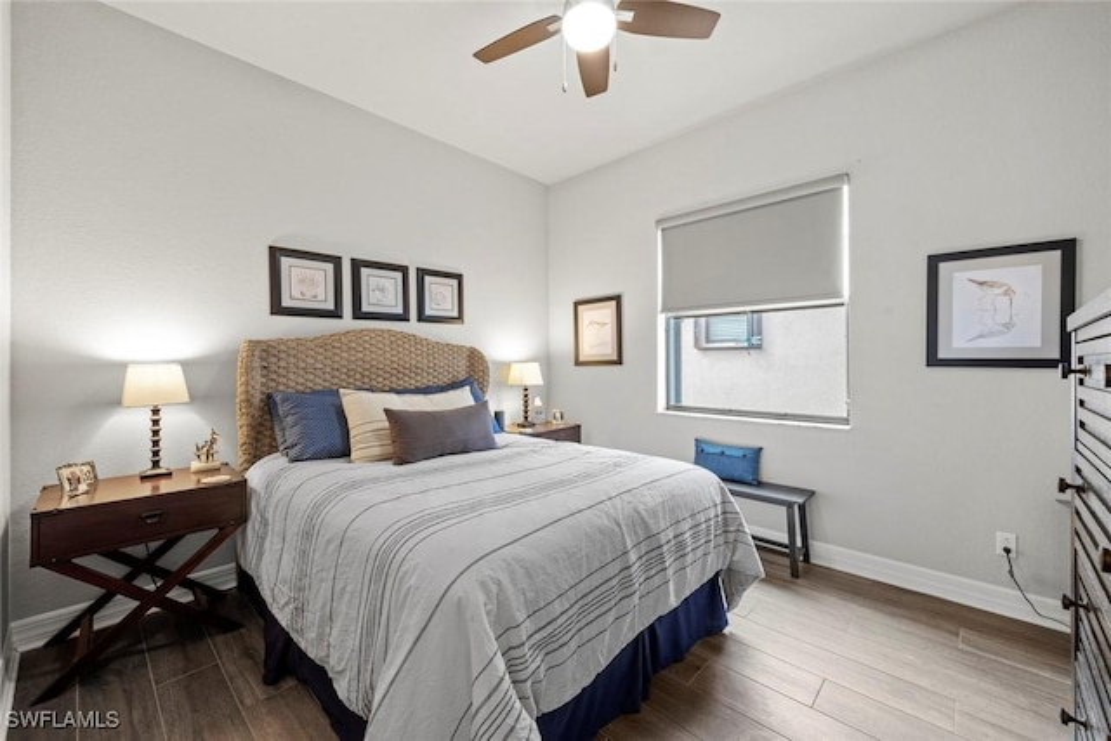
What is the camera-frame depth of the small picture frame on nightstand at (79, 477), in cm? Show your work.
Edges: (59, 483), (97, 473)
Real size parallel to the image plane ≈ 16.1 cm
Size in pixels = sqrt((97 - 59)^2 + (483 - 473)^2) = 39 px
Focal length ≈ 470 px
Distance = focal length * real size / size in pixels = 470 * 16.1 / 39 = 194.0 cm
